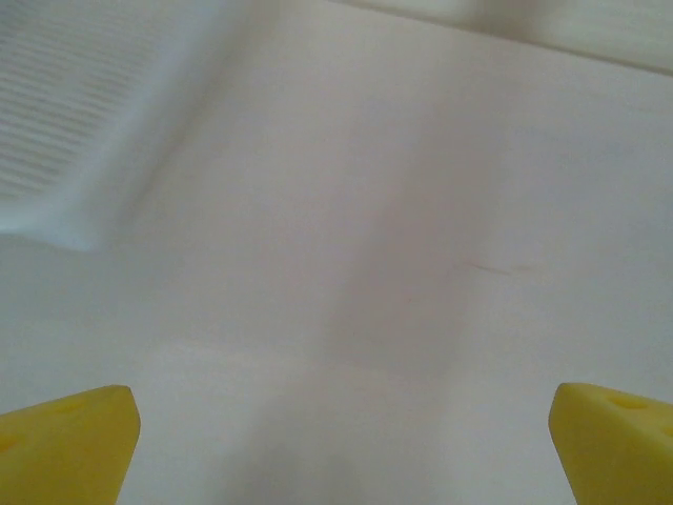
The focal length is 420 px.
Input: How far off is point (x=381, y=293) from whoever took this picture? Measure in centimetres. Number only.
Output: 28.9
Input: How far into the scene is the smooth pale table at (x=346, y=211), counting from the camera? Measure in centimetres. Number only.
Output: 31.6
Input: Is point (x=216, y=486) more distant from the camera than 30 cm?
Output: No.
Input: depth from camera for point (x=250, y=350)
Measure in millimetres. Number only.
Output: 259
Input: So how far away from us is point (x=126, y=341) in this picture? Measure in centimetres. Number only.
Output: 25.1
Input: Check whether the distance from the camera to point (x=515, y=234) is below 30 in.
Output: Yes.
